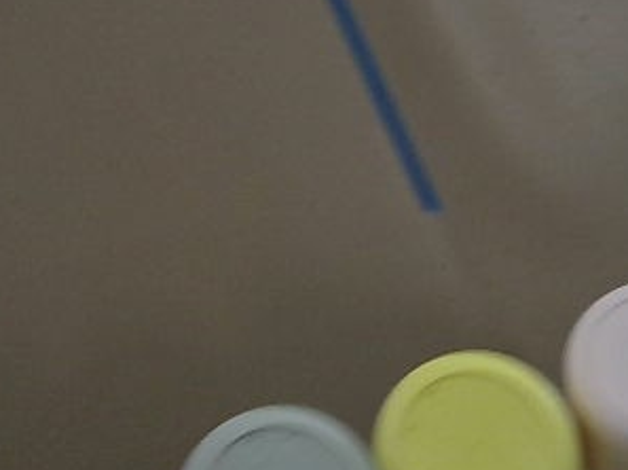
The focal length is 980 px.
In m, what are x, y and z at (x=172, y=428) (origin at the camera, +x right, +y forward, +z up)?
(-0.062, 0.443, -0.085)

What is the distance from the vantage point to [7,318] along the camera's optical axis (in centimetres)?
46.4

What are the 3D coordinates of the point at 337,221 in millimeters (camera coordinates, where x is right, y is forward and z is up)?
(11, 479, 7)

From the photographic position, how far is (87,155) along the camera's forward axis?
496 millimetres

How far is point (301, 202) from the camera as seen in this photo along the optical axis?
0.483 meters

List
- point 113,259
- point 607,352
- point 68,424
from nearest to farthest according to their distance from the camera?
point 607,352 < point 68,424 < point 113,259

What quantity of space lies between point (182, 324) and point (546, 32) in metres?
0.245

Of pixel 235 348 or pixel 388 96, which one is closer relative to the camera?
pixel 235 348

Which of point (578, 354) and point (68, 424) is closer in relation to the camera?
point (578, 354)

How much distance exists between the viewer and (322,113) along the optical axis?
1.647ft

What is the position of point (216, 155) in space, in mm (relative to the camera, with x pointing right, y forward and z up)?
(-48, 494, 40)

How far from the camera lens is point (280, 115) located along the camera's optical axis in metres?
0.502

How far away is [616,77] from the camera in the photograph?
19.94 inches

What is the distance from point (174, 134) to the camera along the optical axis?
0.499 metres

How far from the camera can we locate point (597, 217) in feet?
1.561

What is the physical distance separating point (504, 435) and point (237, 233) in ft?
0.694

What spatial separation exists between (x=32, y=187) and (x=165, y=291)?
8.7 cm

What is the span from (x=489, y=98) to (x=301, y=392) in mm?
180

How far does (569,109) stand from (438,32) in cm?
8.1

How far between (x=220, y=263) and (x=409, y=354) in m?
0.099

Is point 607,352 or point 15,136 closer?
point 607,352

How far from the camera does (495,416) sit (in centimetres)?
30.2

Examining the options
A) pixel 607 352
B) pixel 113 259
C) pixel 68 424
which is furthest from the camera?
pixel 113 259
